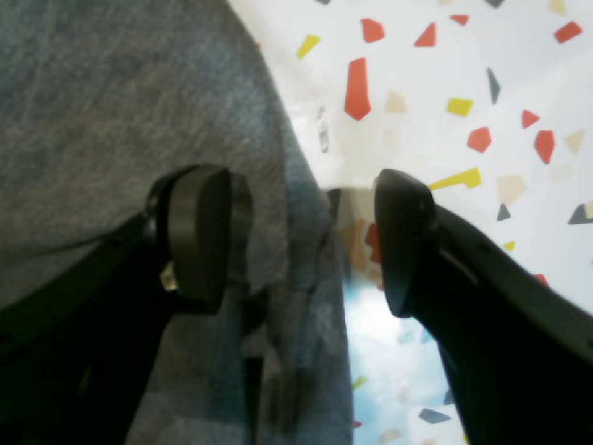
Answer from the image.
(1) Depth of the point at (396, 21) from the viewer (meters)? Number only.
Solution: 0.119
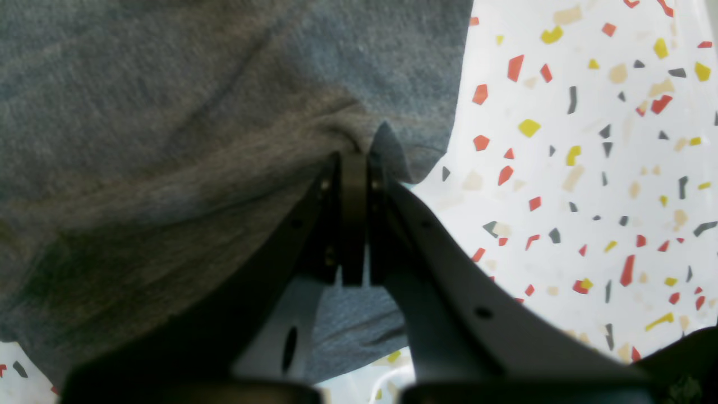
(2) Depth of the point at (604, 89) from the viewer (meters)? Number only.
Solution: 0.175
